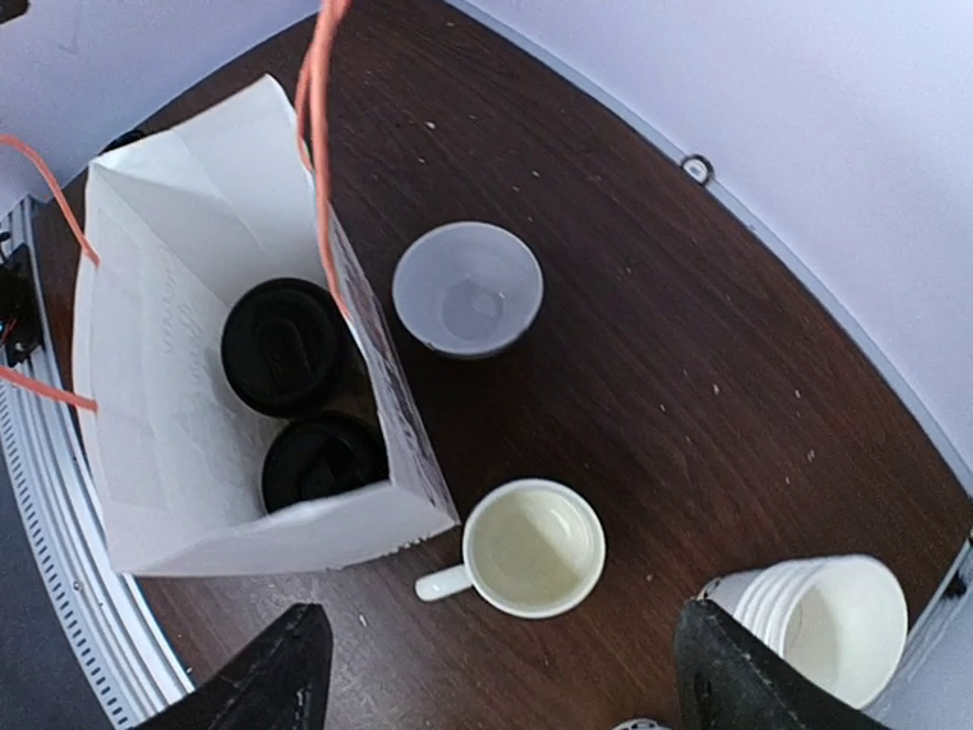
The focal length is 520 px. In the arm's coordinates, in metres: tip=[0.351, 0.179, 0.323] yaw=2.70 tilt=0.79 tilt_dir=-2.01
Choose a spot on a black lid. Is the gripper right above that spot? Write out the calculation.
Black lid: at (285, 333)
Spot straight below the gripper: (505, 580)
Error right in the picture: about -0.131 m
Error up in the picture: about 0.144 m
Picture right, in the arm's axes = (cos(yaw), sin(yaw)) = (cos(2.70), sin(2.70)) = (-0.904, 0.427)
Picture up, in the arm's axes = (-sin(yaw), cos(yaw)) = (-0.427, -0.904)
Move = error right * picture right + error up * picture up = -0.131 * (-0.904, 0.427) + 0.144 * (-0.427, -0.904) = (0.057, -0.186) m
New position = tip + move = (0.351, 0.179) + (0.057, -0.186) = (0.408, -0.007) m
Distance to move = sqrt(0.057^2 + (-0.186)^2) = 0.195 m
Lined up (within 0.02 m)? 0.195 >= 0.02, so no
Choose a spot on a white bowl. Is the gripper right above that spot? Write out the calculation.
White bowl: at (467, 288)
Spot straight below the gripper: (505, 580)
Error right in the picture: about -0.029 m
Error up in the picture: about 0.244 m
Picture right, in the arm's axes = (cos(yaw), sin(yaw)) = (cos(2.70), sin(2.70)) = (-0.904, 0.427)
Picture up, in the arm's axes = (-sin(yaw), cos(yaw)) = (-0.427, -0.904)
Move = error right * picture right + error up * picture up = -0.029 * (-0.904, 0.427) + 0.244 * (-0.427, -0.904) = (-0.078, -0.233) m
New position = tip + move = (0.351, 0.179) + (-0.078, -0.233) = (0.273, -0.054) m
Distance to move = sqrt((-0.078)^2 + (-0.233)^2) = 0.246 m
Lined up (within 0.02 m)? 0.246 >= 0.02, so no
